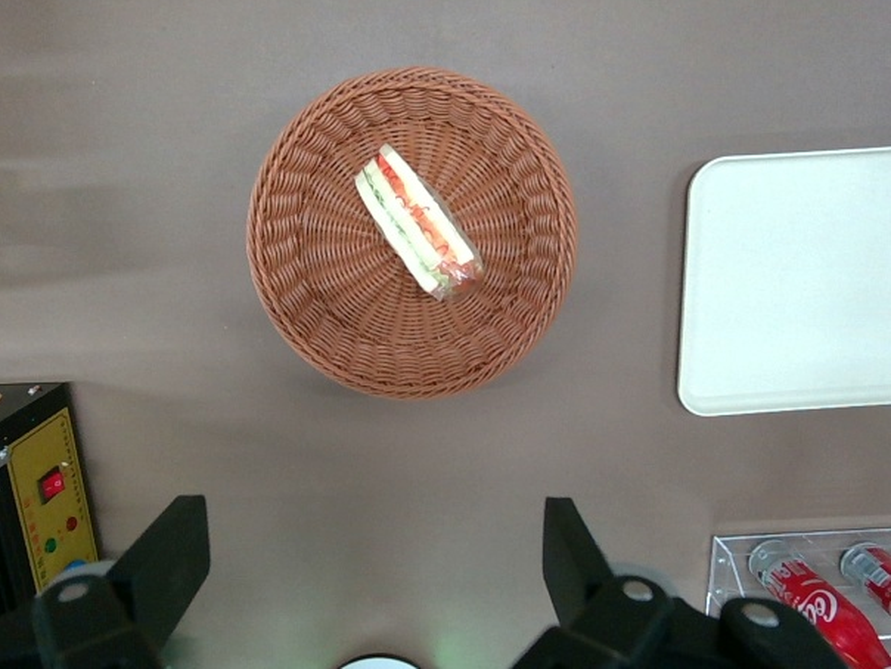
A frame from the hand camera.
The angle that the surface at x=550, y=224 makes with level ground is 63°.
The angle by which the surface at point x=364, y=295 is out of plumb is 88°.
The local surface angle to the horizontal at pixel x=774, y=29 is 0°.
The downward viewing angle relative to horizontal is 74°.
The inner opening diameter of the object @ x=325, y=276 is 27.4 cm.
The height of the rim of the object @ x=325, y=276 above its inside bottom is 4.7 cm.
